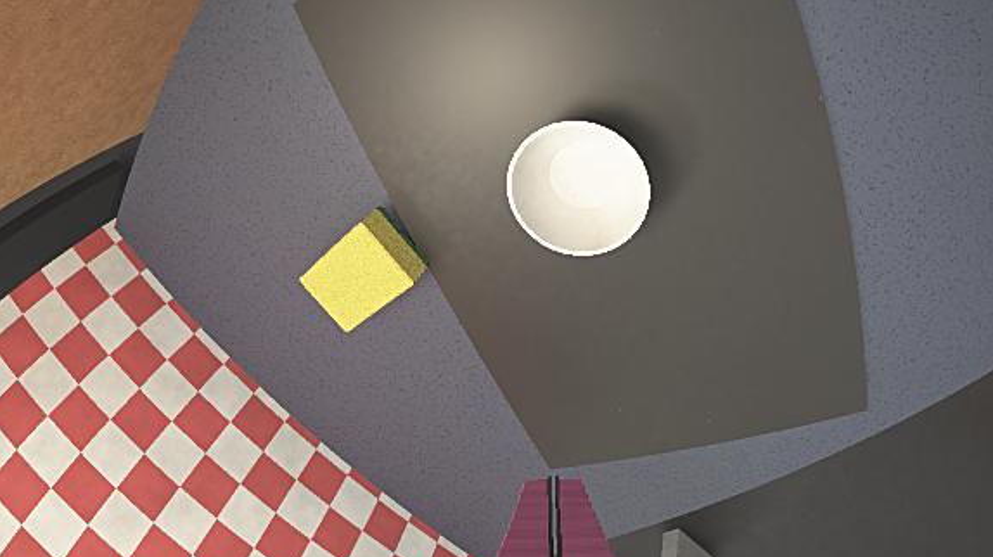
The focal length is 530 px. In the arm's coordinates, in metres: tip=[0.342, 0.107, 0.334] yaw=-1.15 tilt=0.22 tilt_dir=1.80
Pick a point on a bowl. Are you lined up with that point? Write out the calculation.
Bowl: pixel (578, 187)
Where the gripper would land: (641, 117)
Gap right in the picture ~ -0.045 m
Gap up in the picture ~ -0.058 m
Picture right, in the arm's axes = (cos(yaw), sin(yaw)) = (cos(-1.15), sin(-1.15)) = (0.408, -0.913)
Picture up, in the arm's axes = (-sin(yaw), cos(yaw)) = (0.913, 0.408)
Move = gap right * picture right + gap up * picture up = -0.045 * (0.408, -0.913) + (-0.058) * (0.913, 0.408) = (-0.071, 0.017) m
Target = tip + move = (0.342, 0.107) + (-0.071, 0.017) = (0.271, 0.124) m
Distance to move = sqrt((-0.071)**2 + 0.017**2) = 0.073 m
Lined up (within 0.02 m)? 0.073 >= 0.02, so no
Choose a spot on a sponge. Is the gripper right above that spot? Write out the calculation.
Sponge: pixel (365, 270)
Where the gripper would land: (641, 117)
Gap right in the picture ~ -0.227 m
Gap up in the picture ~ -0.131 m
Picture right, in the arm's axes = (cos(yaw), sin(yaw)) = (cos(-1.15), sin(-1.15)) = (0.408, -0.913)
Picture up, in the arm's axes = (-sin(yaw), cos(yaw)) = (0.913, 0.408)
Move = gap right * picture right + gap up * picture up = -0.227 * (0.408, -0.913) + (-0.131) * (0.913, 0.408) = (-0.212, 0.154) m
Target = tip + move = (0.342, 0.107) + (-0.212, 0.154) = (0.130, 0.261) m
Distance to move = sqrt((-0.212)**2 + 0.154**2) = 0.262 m
Lined up (within 0.02 m)? 0.262 >= 0.02, so no
